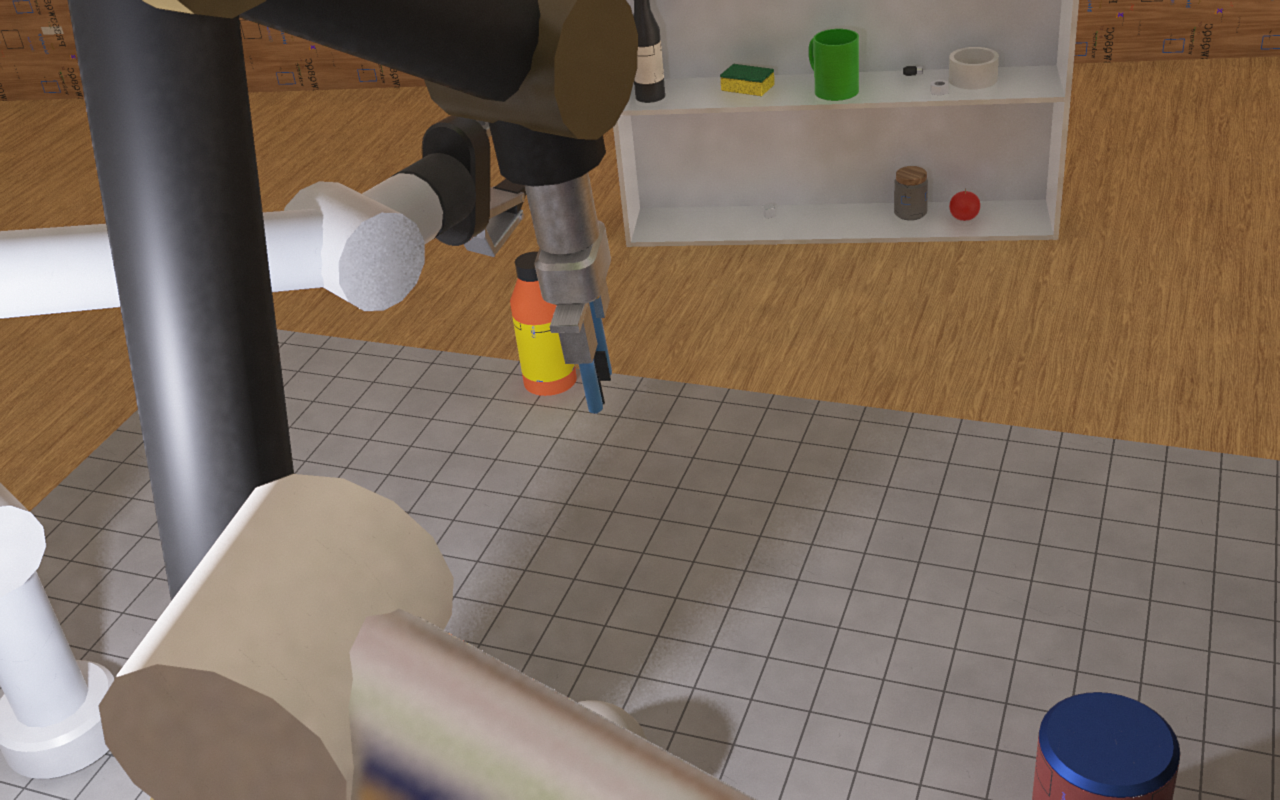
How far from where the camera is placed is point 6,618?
3.000 feet

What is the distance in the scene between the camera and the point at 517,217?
1.081 meters

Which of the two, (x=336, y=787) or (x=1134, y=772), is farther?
(x=1134, y=772)

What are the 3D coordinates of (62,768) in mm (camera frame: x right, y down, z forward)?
(-389, 248, 970)

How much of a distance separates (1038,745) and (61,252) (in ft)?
1.996

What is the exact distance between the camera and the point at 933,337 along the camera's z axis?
8.595 feet

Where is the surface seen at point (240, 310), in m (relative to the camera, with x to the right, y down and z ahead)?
(-0.179, -0.040, 0.643)

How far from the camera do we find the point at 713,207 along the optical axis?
10.121 ft

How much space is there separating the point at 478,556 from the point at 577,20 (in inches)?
18.78

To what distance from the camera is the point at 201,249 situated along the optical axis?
2.036 feet

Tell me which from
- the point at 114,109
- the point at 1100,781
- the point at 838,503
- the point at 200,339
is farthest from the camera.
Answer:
the point at 838,503

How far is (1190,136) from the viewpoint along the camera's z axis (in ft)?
10.413

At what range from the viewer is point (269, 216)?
2.844 feet

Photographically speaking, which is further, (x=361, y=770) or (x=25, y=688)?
(x=25, y=688)

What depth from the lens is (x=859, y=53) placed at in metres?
2.848

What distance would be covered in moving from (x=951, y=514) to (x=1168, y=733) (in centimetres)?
34.7

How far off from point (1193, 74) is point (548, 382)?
2.674 m
